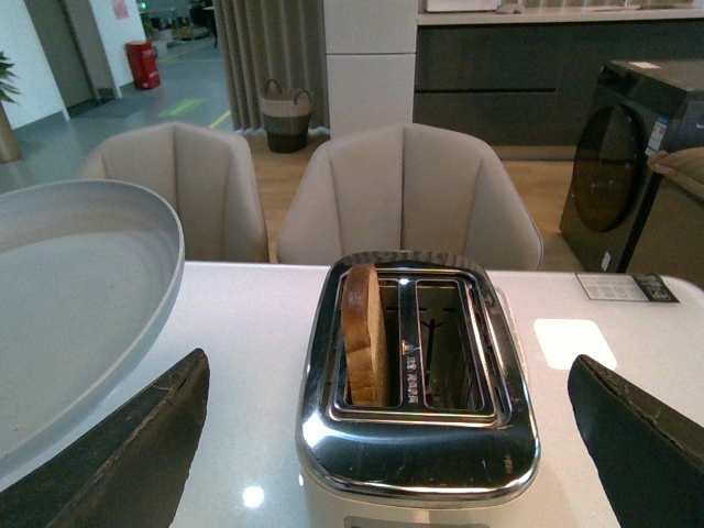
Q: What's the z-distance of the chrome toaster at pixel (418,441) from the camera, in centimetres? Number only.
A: 25.6
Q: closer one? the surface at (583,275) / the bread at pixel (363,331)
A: bread at pixel (363,331)
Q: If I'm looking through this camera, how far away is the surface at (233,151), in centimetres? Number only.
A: 91.1
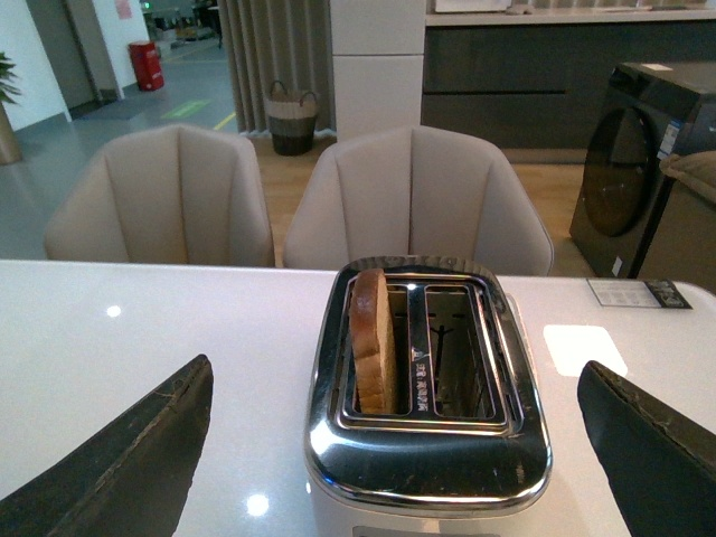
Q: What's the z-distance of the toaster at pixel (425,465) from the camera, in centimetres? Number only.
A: 24.8
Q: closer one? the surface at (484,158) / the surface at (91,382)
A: surface at (91,382)
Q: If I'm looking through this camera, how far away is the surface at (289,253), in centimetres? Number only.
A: 81.9
